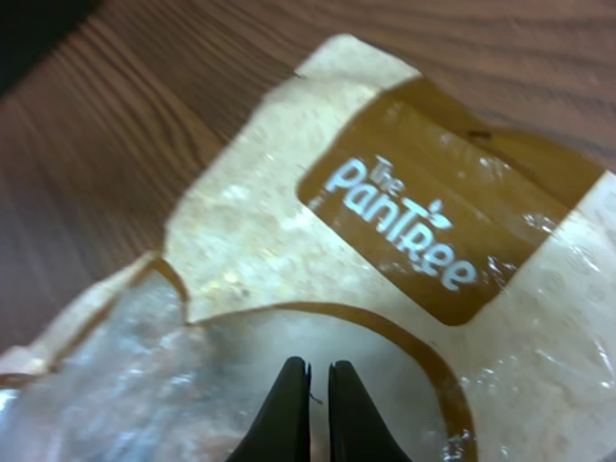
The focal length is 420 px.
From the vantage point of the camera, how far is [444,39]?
0.499ft

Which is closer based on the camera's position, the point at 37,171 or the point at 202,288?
the point at 202,288

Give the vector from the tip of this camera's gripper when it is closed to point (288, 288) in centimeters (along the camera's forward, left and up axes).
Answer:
(3.2, 1.1, 1.7)

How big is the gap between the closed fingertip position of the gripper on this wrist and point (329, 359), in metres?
0.023

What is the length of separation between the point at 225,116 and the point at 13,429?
0.132 metres

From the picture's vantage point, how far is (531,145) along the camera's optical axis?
12.4 cm

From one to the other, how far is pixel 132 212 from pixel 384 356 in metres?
0.125

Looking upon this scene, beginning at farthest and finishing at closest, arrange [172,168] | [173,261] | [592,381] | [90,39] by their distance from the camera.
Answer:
[90,39] > [172,168] > [173,261] > [592,381]

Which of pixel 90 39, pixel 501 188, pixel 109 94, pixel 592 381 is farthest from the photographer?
pixel 90 39

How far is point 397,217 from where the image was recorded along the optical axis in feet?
0.404

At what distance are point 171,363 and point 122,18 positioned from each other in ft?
0.655

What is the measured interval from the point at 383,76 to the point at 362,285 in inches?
3.27

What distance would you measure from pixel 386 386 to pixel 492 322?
3.3 cm

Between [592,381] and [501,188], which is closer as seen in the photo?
[592,381]

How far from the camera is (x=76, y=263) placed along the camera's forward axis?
0.185 m

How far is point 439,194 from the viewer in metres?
0.122

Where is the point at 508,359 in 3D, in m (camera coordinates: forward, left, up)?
(0.104, -0.052, -0.033)

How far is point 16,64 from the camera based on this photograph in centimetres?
24.6

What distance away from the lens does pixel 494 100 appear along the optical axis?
0.448ft

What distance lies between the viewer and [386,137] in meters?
0.134

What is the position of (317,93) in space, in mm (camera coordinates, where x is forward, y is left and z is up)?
(153, -4, 51)

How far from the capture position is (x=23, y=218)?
0.687ft

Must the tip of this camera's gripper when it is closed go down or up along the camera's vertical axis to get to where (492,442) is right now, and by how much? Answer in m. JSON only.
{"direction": "down", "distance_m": 0.019}

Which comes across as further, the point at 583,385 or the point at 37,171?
the point at 37,171

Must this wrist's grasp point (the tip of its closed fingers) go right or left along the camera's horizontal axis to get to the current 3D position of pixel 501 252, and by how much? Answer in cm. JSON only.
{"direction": "right", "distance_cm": 4.7}

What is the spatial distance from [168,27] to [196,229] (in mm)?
132

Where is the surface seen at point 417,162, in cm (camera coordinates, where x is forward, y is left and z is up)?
(12.8, -3.4, 2.1)
